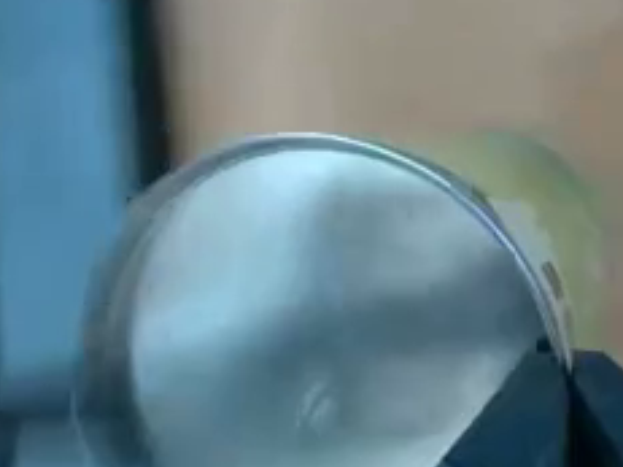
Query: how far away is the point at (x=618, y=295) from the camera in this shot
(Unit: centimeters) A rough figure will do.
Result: 35
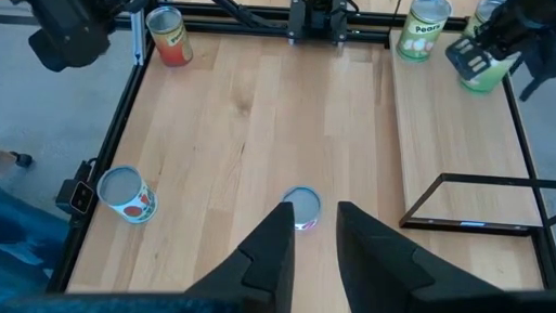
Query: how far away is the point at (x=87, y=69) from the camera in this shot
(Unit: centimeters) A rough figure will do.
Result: 177
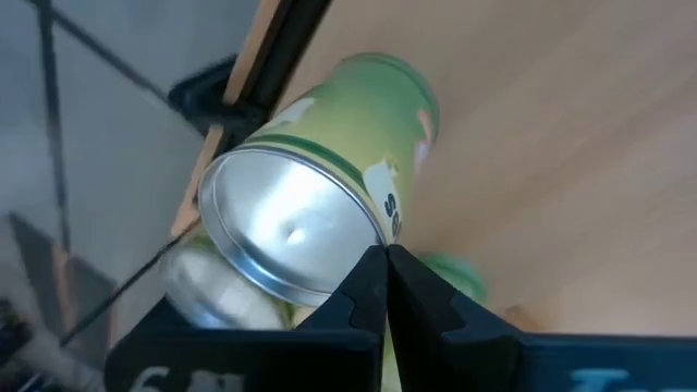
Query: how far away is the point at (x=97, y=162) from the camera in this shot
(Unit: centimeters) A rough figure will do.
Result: 164
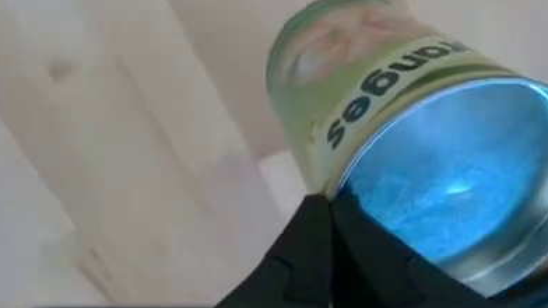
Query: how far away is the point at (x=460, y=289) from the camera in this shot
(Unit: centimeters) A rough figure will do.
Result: 6
